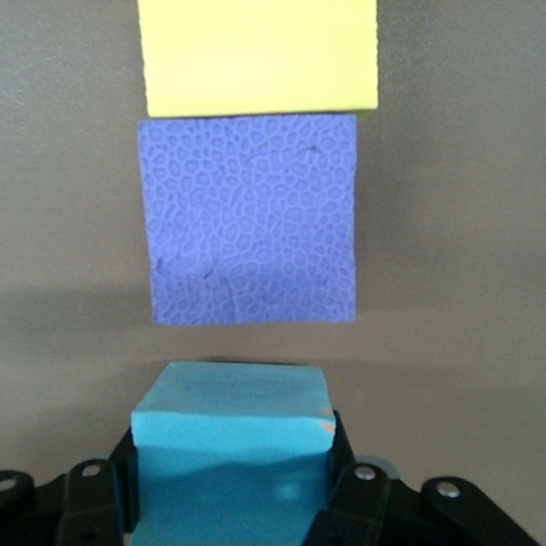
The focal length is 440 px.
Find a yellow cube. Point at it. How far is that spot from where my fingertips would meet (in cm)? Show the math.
Where the fingertips would meet: pixel (239, 444), depth ≈ 16.4 cm
Yellow cube: pixel (222, 57), depth ≈ 12.5 cm
Forward = object depth − fingertip depth = 12.5 − 16.4 = -3.9 cm
Right of the fingertips ≈ -0.3 cm
Down from the fingertips ≈ -12.5 cm
Straight-line distance = √(forward² + right² + down²) = √((-3.9)² + (-0.3)² + (-12.5)²) = 13.1 cm
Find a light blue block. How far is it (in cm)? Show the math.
Position in the image: (232, 438)
Edges: (139, 453), (327, 453)
Span in the image = 327 − 139 = 188 px
Actual span ≈ 5.4 cm
Distance from the camera = focal length × actual span ÷ span in the image = 440 × 5.4 ÷ 188 = 12.6 cm
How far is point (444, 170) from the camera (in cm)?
17.7
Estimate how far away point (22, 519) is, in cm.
10.2
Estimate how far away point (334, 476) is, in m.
0.123
